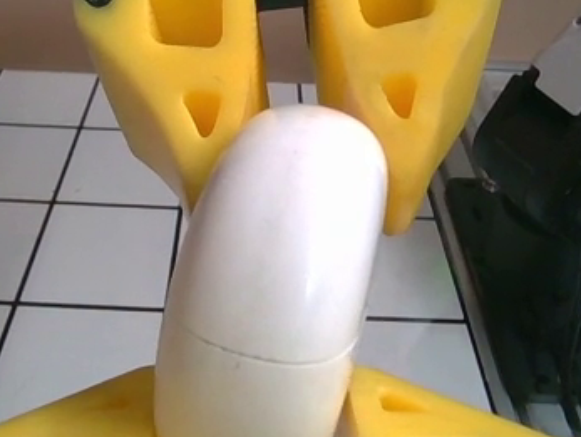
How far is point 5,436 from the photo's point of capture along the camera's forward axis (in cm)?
7.0

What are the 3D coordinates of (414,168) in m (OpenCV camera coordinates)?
(0.016, -0.007, 0.089)

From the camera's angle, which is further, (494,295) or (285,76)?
(285,76)

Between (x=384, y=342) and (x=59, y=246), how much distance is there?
9.30 inches

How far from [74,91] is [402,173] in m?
0.587

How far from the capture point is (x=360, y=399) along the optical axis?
0.078 m

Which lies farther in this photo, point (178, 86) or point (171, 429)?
point (178, 86)

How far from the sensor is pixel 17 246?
46.8cm

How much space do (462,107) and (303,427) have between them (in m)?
0.055

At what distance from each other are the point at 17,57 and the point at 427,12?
2.301 ft

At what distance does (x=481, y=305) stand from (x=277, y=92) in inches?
11.56

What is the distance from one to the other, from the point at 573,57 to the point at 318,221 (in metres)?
0.351

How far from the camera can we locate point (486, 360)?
0.435m

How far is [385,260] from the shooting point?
1.610 ft

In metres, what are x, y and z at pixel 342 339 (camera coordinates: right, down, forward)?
(0.005, 0.012, 0.067)

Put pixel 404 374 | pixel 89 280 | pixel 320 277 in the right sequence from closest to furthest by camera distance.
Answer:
pixel 320 277, pixel 404 374, pixel 89 280

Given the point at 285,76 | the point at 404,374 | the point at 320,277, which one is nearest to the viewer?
the point at 320,277

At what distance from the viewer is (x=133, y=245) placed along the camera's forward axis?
1.573ft

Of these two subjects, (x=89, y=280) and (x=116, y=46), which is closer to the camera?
(x=116, y=46)

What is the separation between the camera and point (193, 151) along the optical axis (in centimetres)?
8.7

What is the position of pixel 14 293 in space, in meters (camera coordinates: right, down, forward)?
(-0.185, 0.051, 0.438)

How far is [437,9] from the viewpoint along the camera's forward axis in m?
0.090

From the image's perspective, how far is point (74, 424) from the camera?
0.071 meters
